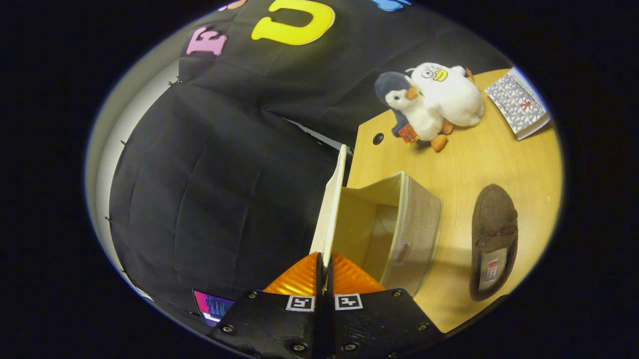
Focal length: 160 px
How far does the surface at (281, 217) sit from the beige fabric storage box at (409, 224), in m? 0.755 meters.
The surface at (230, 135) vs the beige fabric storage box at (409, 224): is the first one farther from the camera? Yes.
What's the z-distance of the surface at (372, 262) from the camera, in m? 0.369 meters.
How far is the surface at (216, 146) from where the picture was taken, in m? 0.718 meters.
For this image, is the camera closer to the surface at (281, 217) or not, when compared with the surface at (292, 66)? No.
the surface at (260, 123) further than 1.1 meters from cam No.
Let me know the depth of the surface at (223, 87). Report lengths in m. 0.658 meters.
